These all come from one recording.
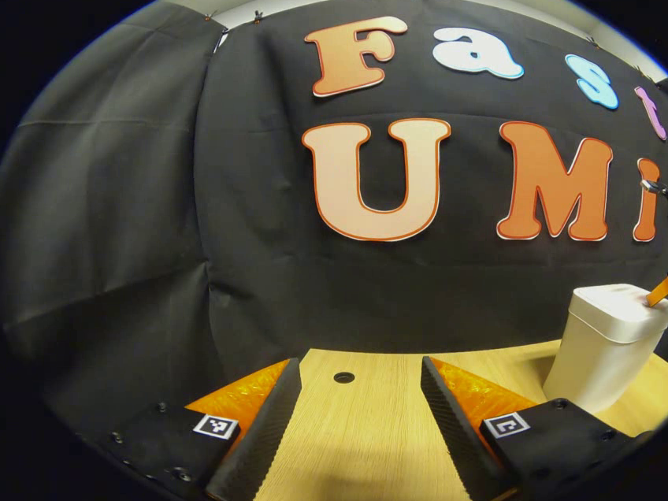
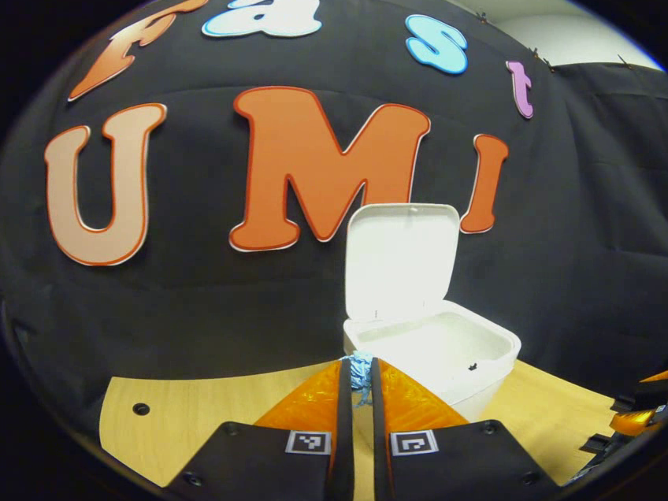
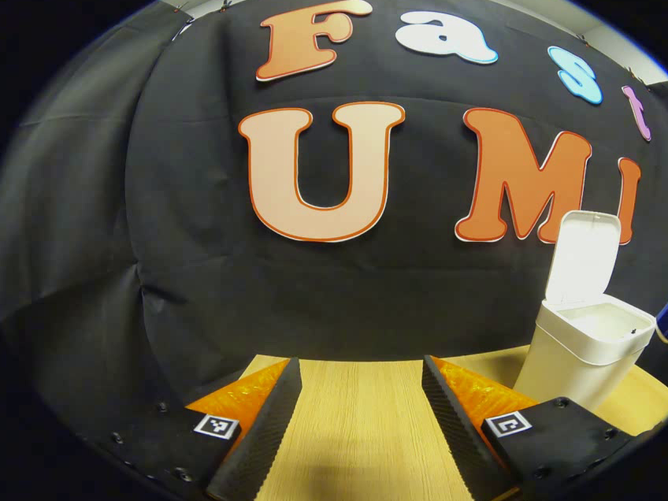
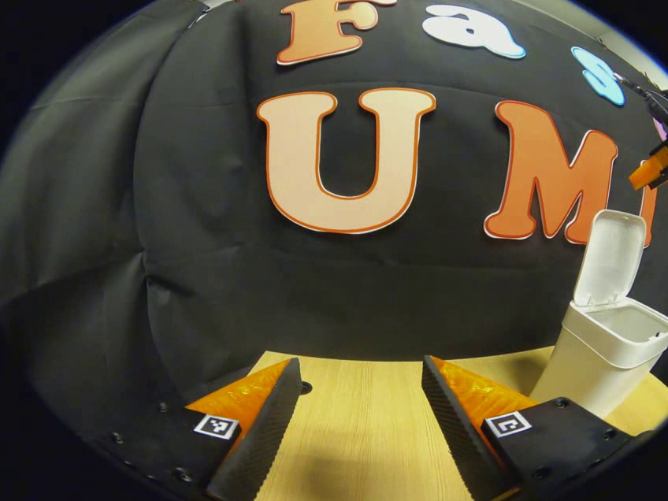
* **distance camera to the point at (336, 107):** 0.391m.
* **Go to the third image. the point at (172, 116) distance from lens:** 0.412m.
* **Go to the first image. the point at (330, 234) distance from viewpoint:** 0.602m.
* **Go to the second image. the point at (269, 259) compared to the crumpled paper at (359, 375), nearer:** The crumpled paper at (359, 375).
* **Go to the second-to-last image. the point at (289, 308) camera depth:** 0.575m.
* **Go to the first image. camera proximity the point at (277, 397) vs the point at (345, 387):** The point at (277, 397).
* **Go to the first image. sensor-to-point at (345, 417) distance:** 0.416m.
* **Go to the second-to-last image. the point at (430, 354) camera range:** 0.576m.
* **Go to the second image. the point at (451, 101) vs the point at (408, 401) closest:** The point at (408, 401).
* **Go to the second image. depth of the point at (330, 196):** 0.427m.
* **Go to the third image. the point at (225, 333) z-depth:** 0.566m.
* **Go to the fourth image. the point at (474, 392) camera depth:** 0.086m.
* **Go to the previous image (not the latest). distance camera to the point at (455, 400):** 0.084m.
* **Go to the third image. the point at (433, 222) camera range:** 0.459m.
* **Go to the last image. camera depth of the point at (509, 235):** 0.403m.
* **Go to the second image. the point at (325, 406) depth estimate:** 0.083m.
